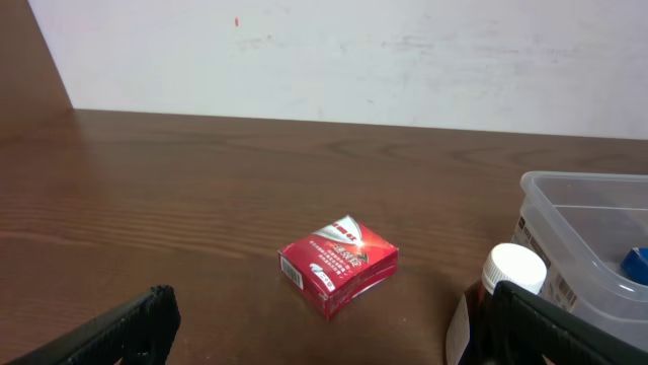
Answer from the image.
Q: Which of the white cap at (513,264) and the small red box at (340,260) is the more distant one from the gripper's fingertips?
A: the small red box
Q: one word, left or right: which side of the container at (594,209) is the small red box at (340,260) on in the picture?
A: left
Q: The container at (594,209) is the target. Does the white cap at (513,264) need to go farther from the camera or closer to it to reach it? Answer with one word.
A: farther
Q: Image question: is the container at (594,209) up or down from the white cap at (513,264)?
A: up
